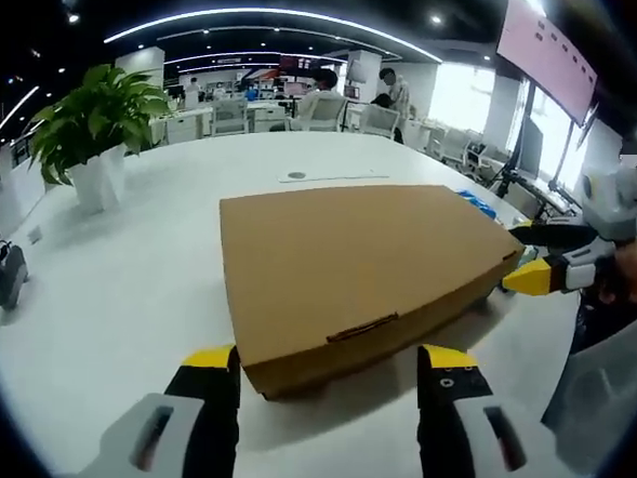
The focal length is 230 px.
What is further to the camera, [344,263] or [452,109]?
[452,109]

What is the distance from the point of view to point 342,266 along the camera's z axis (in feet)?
0.446

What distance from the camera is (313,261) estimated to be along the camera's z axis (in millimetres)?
138

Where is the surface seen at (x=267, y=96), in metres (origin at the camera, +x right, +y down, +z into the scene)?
(-1.268, -3.512, 4.751)

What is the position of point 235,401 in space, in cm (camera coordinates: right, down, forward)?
(-3.7, 6.9, 7.5)

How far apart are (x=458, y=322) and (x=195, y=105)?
5.803 meters

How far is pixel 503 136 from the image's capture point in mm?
3061

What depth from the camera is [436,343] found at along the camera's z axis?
0.191 m

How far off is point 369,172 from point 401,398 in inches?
20.72

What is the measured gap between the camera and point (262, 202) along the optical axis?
0.628 feet

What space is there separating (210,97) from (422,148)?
17.318 feet

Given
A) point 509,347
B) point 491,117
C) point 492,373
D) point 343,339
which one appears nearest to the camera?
point 343,339

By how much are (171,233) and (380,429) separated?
356 mm

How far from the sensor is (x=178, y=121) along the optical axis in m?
2.242

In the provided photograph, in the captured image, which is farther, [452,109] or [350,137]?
[452,109]

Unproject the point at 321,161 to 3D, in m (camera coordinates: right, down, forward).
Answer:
(0.008, -0.213, 0.604)

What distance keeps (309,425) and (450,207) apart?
259 millimetres

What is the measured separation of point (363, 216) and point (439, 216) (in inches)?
3.43

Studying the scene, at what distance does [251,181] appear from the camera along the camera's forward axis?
0.459 m

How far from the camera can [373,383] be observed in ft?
0.521

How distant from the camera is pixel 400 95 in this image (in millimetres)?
2683

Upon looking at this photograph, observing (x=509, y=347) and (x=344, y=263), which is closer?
(x=344, y=263)

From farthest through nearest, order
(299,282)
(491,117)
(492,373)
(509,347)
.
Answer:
(491,117), (509,347), (492,373), (299,282)
